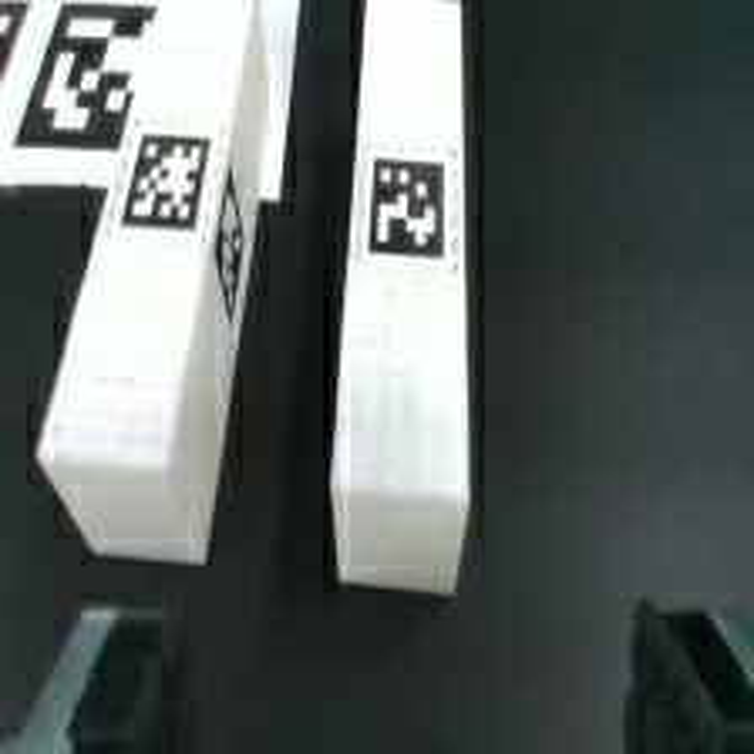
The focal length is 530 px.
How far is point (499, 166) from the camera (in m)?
0.190
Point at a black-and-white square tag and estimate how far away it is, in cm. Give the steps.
Position in the image: (169, 173)
Opposite edges: (133, 176), (199, 187)
Apparent size = √((199 − 133)² + (187 − 176)²) = 67 px
Actual size ≈ 1.9 cm
Distance from the camera = focal length × actual size ÷ apparent size = 530 × 1.9 ÷ 67 = 15.0 cm
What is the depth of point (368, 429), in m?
0.119
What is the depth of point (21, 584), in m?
0.140
